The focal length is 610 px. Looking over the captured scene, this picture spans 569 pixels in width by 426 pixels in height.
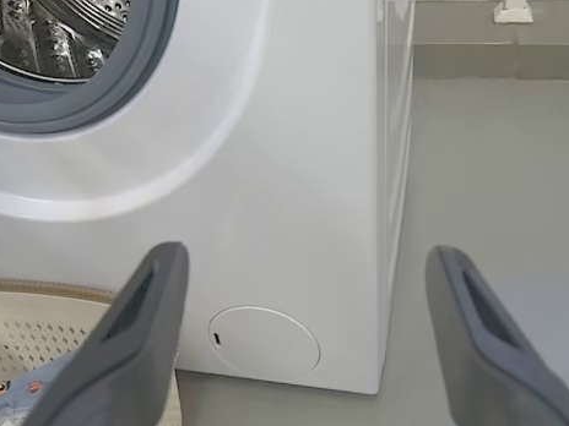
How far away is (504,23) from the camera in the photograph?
105.4 centimetres

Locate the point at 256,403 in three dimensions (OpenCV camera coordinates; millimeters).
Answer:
(-27, 181, 596)

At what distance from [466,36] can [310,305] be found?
2.348 ft

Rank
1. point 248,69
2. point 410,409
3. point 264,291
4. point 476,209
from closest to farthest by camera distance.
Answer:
point 248,69 < point 264,291 < point 410,409 < point 476,209

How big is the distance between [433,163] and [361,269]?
46.1cm

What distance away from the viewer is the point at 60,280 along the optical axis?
0.56 meters

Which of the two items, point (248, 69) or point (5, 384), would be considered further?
point (5, 384)

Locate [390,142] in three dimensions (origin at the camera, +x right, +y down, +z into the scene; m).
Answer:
(0.083, -0.055, 0.475)

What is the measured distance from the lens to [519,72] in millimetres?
1030

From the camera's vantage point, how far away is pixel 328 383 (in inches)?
22.10

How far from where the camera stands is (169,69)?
40.7cm

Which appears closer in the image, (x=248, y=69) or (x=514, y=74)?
(x=248, y=69)

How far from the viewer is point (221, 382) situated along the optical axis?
24.26 inches

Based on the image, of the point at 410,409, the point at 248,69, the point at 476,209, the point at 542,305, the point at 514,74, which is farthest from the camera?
the point at 514,74

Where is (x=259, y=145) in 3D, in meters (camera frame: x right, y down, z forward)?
(-0.017, -0.046, 0.408)

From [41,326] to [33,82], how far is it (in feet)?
0.77

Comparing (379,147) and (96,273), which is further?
(96,273)

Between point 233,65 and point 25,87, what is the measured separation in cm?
21.0

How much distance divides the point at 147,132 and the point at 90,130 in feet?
0.16

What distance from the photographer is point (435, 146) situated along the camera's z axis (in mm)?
914

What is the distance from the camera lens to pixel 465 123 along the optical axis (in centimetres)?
95.9

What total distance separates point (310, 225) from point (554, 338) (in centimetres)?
32.8

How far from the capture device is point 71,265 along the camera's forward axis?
1.771 feet
